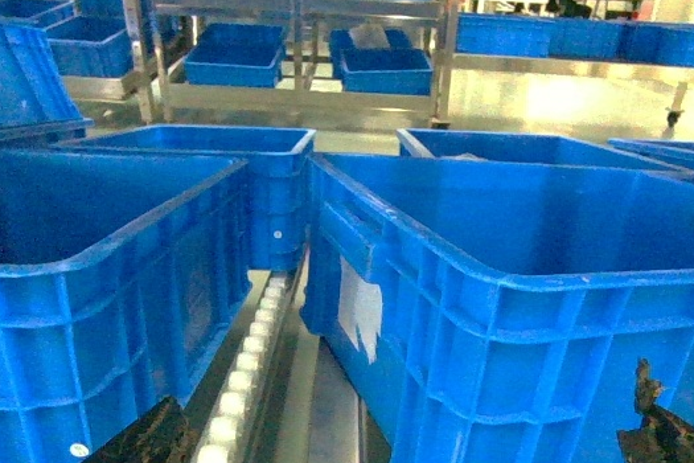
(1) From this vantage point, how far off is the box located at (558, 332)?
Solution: 24 centimetres.
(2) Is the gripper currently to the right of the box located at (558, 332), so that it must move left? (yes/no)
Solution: No.
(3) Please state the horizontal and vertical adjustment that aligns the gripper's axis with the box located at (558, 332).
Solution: 8 centimetres to the right, 7 centimetres down.
